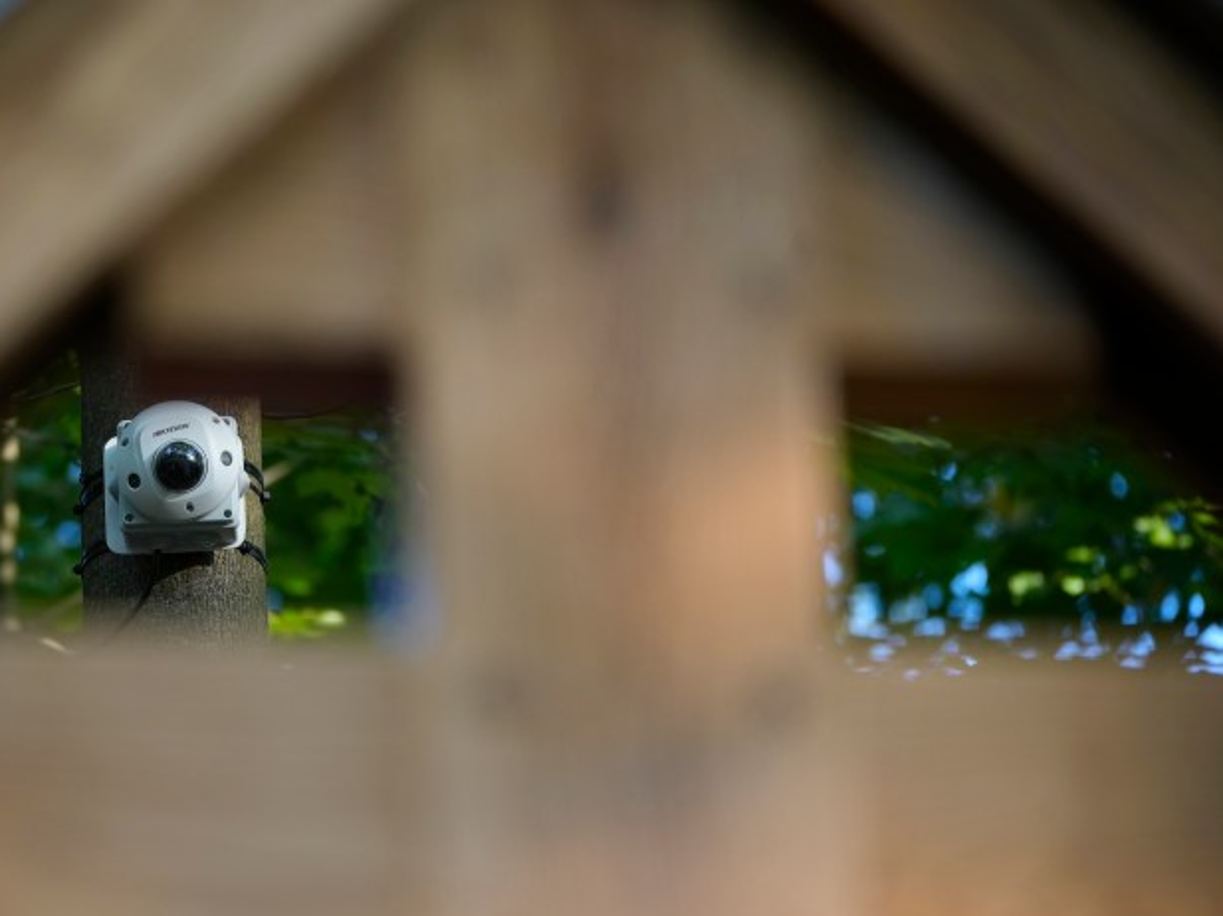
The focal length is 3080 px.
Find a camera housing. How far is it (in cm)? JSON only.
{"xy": [175, 480], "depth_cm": 312.5}
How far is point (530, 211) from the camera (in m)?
1.862
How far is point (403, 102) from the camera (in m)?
1.877
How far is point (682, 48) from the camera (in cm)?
189.1
